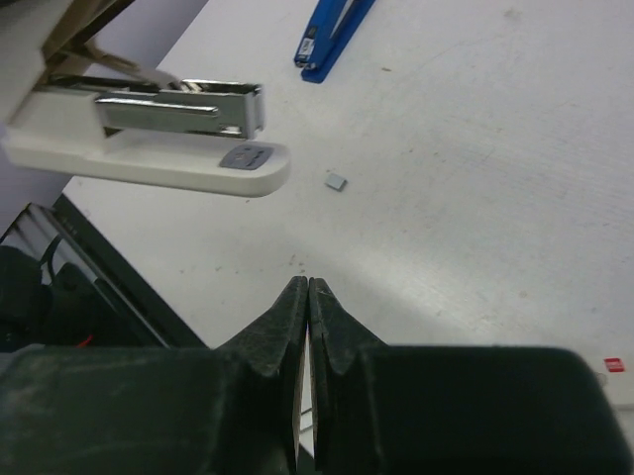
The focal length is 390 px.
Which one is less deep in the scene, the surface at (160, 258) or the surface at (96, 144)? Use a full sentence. Between the surface at (160, 258) and the surface at (96, 144), the one closer to the camera is the surface at (96, 144).
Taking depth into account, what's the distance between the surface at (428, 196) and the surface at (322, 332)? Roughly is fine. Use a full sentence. Between the surface at (428, 196) and the surface at (322, 332), the distance is 28 centimeters.
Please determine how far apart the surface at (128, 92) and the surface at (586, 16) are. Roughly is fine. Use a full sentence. Between the surface at (128, 92) and the surface at (586, 16), the distance is 41 centimeters.
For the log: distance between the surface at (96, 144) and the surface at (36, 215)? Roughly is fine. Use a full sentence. The actual distance between the surface at (96, 144) and the surface at (36, 215) is close to 60 centimeters.
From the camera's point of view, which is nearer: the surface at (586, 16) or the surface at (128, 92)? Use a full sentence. From the camera's viewpoint, the closer of the surface at (586, 16) and the surface at (128, 92) is the surface at (128, 92).
